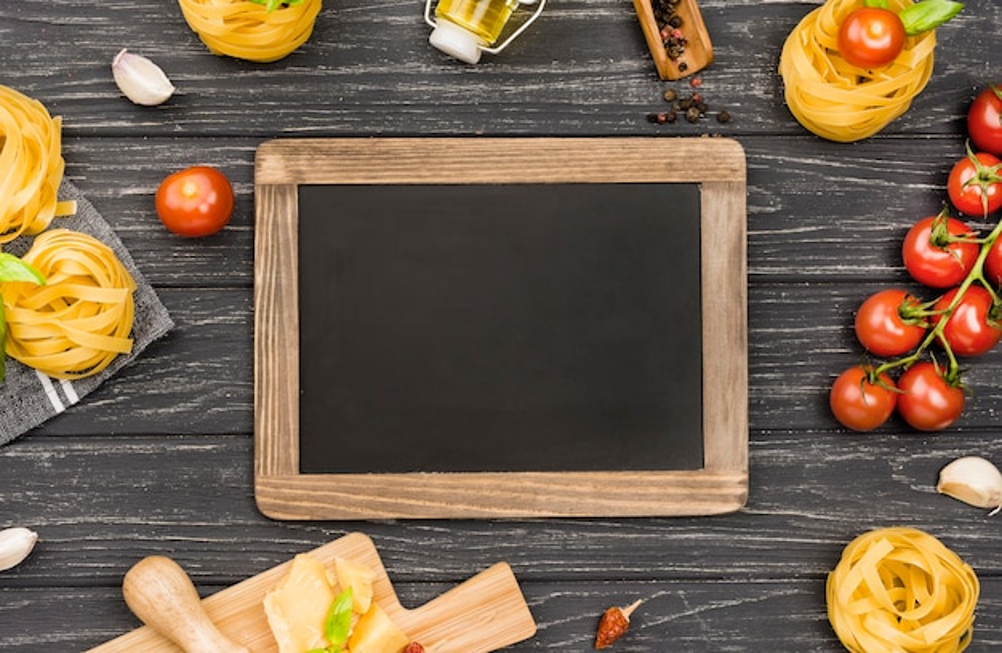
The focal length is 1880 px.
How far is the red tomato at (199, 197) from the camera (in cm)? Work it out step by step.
Opposite edges: (154, 201), (234, 201)
True size ≈ 3.8 cm
Size in the image = 234 - 154 = 80 px
Distance = focal length × true size / size in the image = 1880 × 3.8 / 80 = 89.3 cm
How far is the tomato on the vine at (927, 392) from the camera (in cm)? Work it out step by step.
Opposite edges: (931, 361), (931, 432)
True size ≈ 3.4 cm
Size in the image = 432 - 361 = 71 px
Distance = focal length × true size / size in the image = 1880 × 3.4 / 71 = 90.0 cm
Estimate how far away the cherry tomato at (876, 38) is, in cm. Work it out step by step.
Opposite edges: (837, 37), (907, 37)
True size ≈ 3.2 cm
Size in the image = 907 - 837 = 70 px
Distance = focal length × true size / size in the image = 1880 × 3.2 / 70 = 85.9 cm
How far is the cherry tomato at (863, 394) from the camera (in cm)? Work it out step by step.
Opposite edges: (828, 396), (897, 396)
True size ≈ 3.3 cm
Size in the image = 897 - 828 = 69 px
Distance = focal length × true size / size in the image = 1880 × 3.3 / 69 = 89.9 cm
